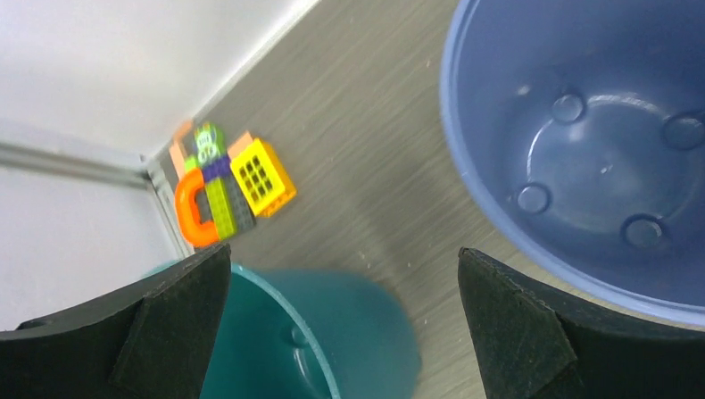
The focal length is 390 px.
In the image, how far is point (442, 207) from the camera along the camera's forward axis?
489mm

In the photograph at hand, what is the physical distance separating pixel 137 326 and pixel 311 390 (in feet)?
1.634

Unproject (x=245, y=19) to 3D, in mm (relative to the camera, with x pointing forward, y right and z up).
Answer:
(598, -166, 279)

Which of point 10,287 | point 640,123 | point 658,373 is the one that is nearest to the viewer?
point 658,373

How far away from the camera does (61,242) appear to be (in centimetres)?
54.6

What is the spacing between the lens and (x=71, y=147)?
61.7cm

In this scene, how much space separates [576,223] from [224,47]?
1.853ft

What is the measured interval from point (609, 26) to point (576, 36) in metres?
0.026

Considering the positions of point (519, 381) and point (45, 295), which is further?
point (45, 295)

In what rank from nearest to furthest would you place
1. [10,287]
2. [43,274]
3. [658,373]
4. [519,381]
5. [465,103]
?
[658,373] < [519,381] < [465,103] < [10,287] < [43,274]

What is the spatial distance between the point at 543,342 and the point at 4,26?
617 millimetres

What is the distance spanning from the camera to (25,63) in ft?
1.599

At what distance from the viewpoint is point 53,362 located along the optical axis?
0.059 meters

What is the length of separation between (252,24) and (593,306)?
2.103 feet

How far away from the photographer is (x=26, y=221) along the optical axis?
20.57 inches

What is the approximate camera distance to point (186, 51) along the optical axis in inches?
23.21

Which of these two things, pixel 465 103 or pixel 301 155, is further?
pixel 301 155

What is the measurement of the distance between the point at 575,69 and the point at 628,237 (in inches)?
7.34

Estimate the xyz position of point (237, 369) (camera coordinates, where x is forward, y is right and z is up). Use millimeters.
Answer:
(463, -140, -208)

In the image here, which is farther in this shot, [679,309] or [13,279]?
[13,279]

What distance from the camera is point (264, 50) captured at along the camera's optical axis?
0.640 m

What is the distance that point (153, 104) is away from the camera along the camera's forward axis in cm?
64.2

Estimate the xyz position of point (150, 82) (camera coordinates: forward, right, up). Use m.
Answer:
(0.603, -0.318, 0.184)
